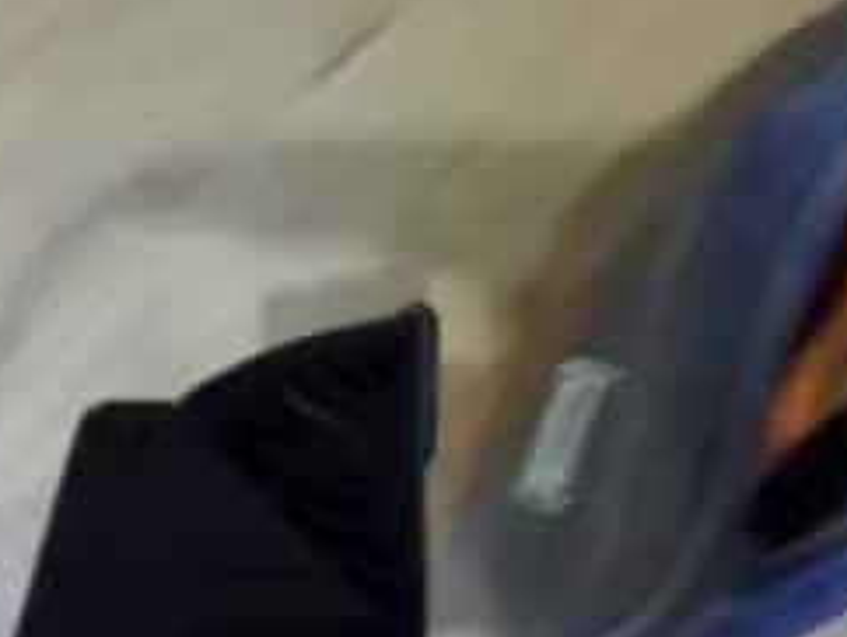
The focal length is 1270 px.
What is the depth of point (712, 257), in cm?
28.4
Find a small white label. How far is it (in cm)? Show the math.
Pixel: (586, 376)
Edges: (537, 512), (593, 361)
Apparent span = √((593 - 537)² + (512 - 361)²) = 161 px
Physical span ≈ 4.0 cm
Distance from the camera = focal length × physical span / apparent span = 1270 × 4.0 / 161 = 31.6 cm
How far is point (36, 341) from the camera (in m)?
0.350
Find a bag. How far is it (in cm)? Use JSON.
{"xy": [680, 544], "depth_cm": 26.3}
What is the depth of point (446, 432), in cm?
35.3
